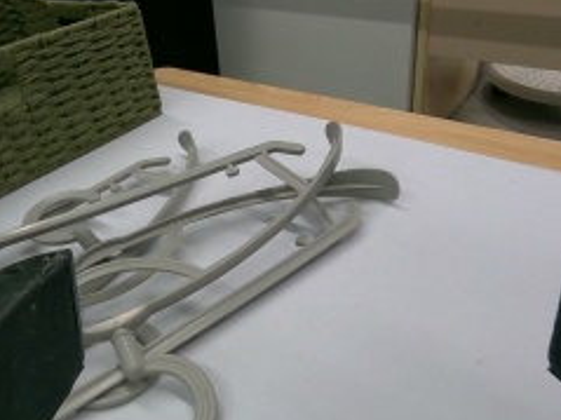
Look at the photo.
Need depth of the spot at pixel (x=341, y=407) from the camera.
25.6 centimeters
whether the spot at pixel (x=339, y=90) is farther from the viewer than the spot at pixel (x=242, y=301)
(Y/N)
Y
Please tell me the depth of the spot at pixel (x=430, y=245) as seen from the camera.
35.8 centimeters
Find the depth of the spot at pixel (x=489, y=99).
193.3 centimeters
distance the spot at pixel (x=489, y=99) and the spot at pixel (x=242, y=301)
186.4 centimeters
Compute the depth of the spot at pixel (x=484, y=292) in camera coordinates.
31.5 centimeters
